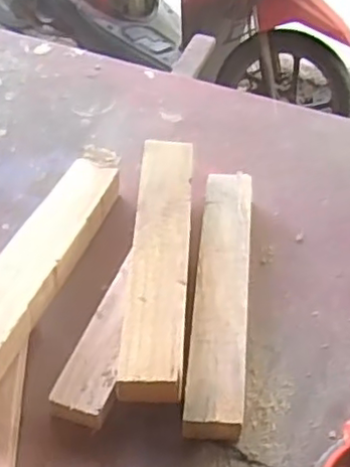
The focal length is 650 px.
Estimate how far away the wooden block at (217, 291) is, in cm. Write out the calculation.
Edges: (231, 174), (211, 440)
Physical size: about 32.6 cm
Size in the image = sqrt((231 - 211)^2 + (440 - 174)^2) = 267 px
Depth = focal length * physical size / size in the image = 650 * 32.6 / 267 = 79.4 cm
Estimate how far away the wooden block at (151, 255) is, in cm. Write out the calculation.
Edges: (164, 141), (150, 403)
Physical size: about 31.2 cm
Size in the image = sqrt((164 - 150)^2 + (403 - 141)^2) = 262 px
Depth = focal length * physical size / size in the image = 650 * 31.2 / 262 = 77.4 cm
